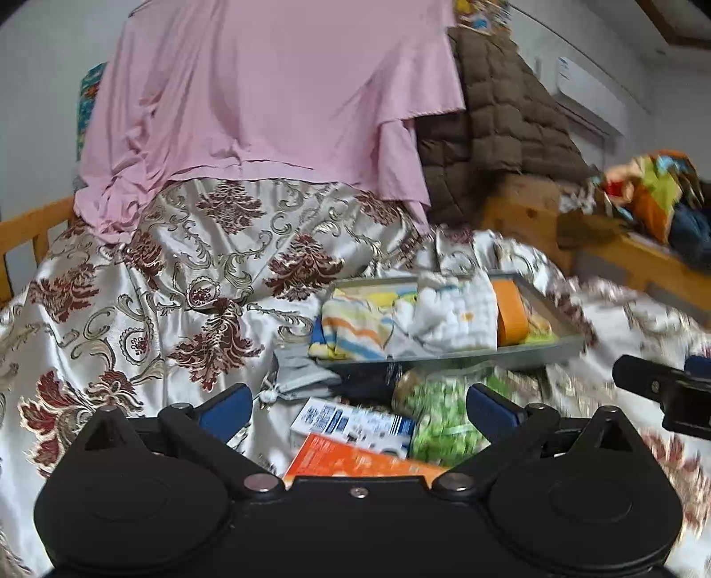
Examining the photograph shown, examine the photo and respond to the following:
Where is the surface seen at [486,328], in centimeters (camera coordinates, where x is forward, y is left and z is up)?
(40.2, -16.1, -2.7)

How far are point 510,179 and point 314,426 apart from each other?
806 mm

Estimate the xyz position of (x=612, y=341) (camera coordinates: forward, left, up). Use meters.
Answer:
(0.382, -0.369, -0.050)

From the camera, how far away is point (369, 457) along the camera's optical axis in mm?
247

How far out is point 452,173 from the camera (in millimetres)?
848

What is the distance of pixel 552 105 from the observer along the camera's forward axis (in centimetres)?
82.0

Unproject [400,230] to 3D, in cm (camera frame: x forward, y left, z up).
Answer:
(80.2, -10.1, 18.9)

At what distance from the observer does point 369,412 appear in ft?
1.066

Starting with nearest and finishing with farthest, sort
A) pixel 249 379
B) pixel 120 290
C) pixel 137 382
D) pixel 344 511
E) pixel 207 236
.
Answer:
pixel 344 511 → pixel 137 382 → pixel 249 379 → pixel 120 290 → pixel 207 236

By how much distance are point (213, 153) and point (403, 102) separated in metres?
0.604

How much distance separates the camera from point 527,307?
0.521 m

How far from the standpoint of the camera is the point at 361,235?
0.734 metres

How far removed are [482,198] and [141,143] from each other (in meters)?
1.094

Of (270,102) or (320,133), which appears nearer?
(270,102)

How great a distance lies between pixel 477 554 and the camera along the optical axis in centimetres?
3.9

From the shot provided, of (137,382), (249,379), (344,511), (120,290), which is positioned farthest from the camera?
(120,290)

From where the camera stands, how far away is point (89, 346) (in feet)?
0.956

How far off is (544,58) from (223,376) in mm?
1987

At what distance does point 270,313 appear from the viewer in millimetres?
536

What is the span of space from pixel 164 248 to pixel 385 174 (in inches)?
23.72

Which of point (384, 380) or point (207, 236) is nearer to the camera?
point (384, 380)

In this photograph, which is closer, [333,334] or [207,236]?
[333,334]

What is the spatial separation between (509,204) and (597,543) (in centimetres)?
87.0
